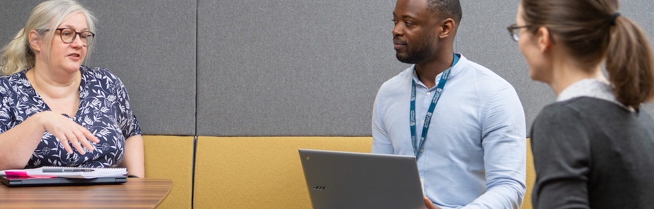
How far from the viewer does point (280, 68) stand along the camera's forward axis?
102 inches

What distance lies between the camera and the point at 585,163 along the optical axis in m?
1.02

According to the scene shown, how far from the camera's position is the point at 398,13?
2029mm

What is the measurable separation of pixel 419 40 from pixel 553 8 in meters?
0.89

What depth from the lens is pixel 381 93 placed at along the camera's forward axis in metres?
2.17

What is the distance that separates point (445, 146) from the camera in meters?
1.93

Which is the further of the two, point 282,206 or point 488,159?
point 282,206

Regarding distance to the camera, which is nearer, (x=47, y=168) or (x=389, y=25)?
(x=47, y=168)

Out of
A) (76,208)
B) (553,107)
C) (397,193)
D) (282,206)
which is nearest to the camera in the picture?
(553,107)

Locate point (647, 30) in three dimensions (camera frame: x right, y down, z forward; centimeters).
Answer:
(136, -31, 270)

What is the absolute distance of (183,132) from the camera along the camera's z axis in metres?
2.57

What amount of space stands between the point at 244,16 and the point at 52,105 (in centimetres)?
84

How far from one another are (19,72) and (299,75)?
1.07 meters

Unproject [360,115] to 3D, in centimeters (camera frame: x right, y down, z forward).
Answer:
(14, 4, 262)

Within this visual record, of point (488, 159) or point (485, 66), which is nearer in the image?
point (488, 159)

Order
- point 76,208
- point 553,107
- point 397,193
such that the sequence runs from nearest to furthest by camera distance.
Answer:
point 553,107 < point 76,208 < point 397,193

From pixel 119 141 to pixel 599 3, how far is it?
1.68 m

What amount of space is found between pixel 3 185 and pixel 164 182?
451 millimetres

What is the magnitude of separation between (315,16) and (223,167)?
0.73 meters

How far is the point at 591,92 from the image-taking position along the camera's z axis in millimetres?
1065

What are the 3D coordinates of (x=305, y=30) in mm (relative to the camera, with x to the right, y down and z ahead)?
(-92, -308, 2608)

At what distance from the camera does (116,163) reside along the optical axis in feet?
7.32

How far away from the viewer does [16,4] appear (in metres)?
2.52
